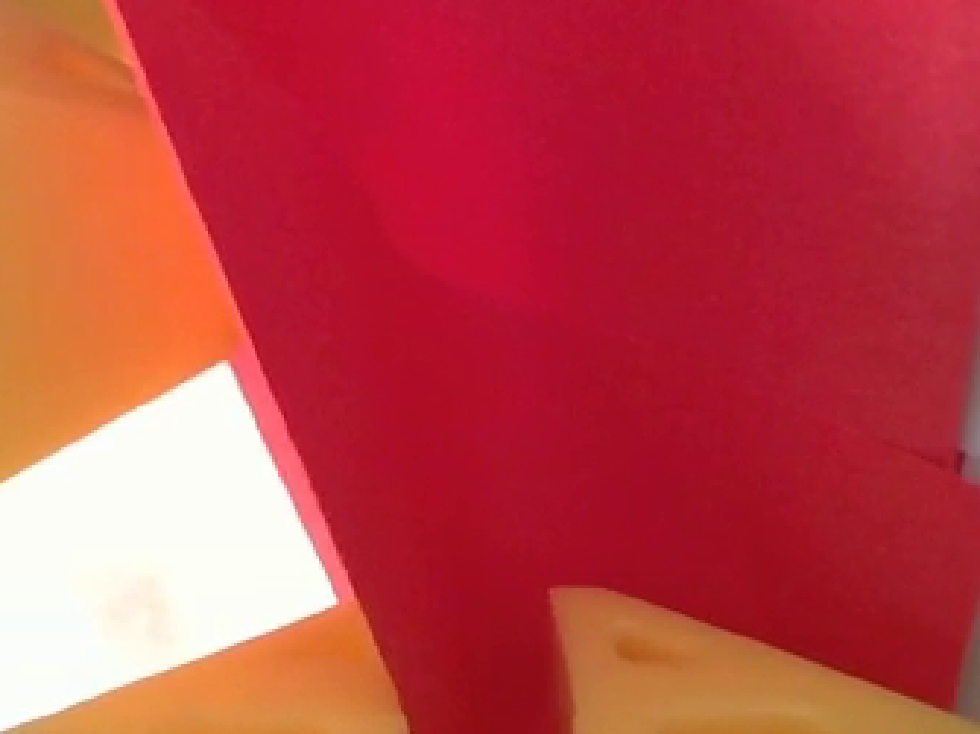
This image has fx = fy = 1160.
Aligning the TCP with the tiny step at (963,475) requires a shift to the right.
